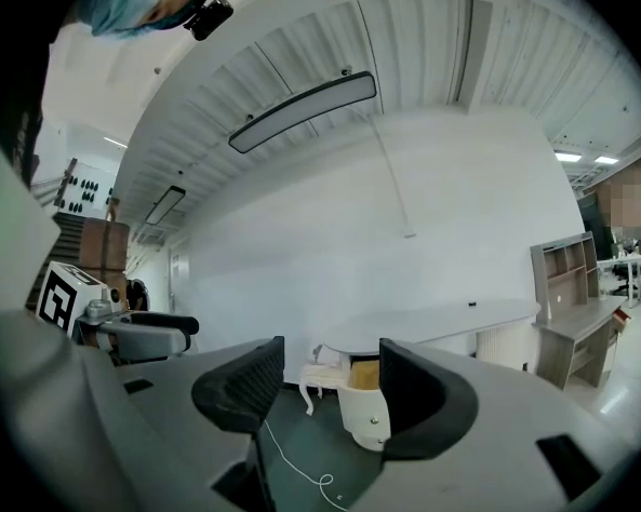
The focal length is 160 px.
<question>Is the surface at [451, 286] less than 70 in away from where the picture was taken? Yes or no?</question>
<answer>Yes</answer>
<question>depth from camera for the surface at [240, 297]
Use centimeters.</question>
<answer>Roughly 169.9 cm.</answer>
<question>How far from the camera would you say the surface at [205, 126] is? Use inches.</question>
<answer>It's about 45.9 in away.</answer>
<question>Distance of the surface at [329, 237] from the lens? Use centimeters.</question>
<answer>Somewhere near 136.1 cm.</answer>
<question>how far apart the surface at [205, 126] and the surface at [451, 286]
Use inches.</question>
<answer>About 100.0 in apart.</answer>
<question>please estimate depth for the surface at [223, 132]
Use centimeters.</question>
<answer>Its depth is about 129.6 cm.</answer>
